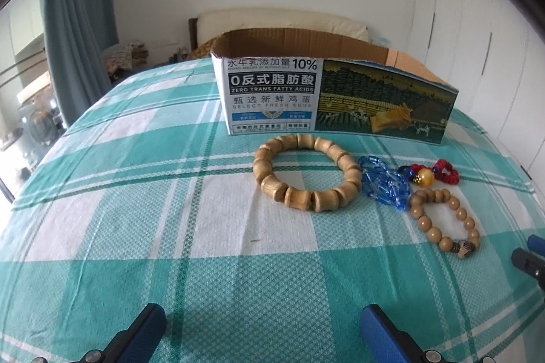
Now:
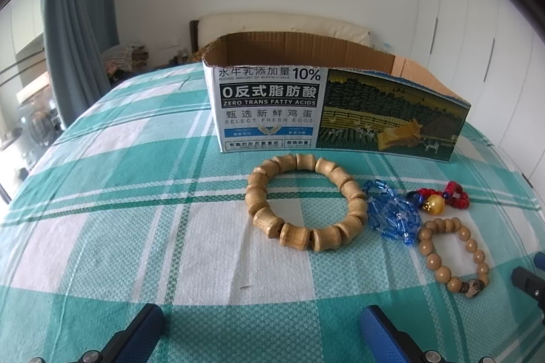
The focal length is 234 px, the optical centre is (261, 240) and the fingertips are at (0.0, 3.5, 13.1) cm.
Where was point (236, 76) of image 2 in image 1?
[243, 66]
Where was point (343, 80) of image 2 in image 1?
[336, 69]
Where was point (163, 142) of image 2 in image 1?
[174, 128]
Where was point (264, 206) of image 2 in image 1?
[270, 174]
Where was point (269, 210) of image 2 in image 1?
[274, 177]
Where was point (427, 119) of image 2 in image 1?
[415, 103]
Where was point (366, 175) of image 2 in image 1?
[361, 153]
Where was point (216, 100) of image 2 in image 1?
[225, 88]
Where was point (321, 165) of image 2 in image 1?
[319, 143]
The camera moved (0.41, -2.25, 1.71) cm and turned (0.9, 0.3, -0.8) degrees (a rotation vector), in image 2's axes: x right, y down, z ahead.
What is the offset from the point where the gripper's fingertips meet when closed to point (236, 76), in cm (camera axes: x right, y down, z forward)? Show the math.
In image 1: (243, 66)
Lens distortion: too large to triangulate
Estimated depth ~ 13.9 cm
Right of the camera ~ -1.8 cm
Down from the camera ~ -12.0 cm
From the fingertips = (right, down, depth) - fingertips = (-1.8, -12.0, 13.9) - (0.0, 3.5, 13.1) = (-1.8, -15.5, 0.8) cm
Would closing now pinch that exact spot? no
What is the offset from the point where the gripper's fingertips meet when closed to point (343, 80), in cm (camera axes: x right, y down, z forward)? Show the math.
In image 1: (336, 69)
Lens distortion: too large to triangulate
Estimated depth ~ 14.1 cm
Right of the camera ~ 6.3 cm
Down from the camera ~ -12.4 cm
From the fingertips = (right, down, depth) - fingertips = (6.3, -12.4, 14.1) - (0.0, 3.5, 13.1) = (6.3, -15.9, 1.0) cm
Would closing now pinch that exact spot? no
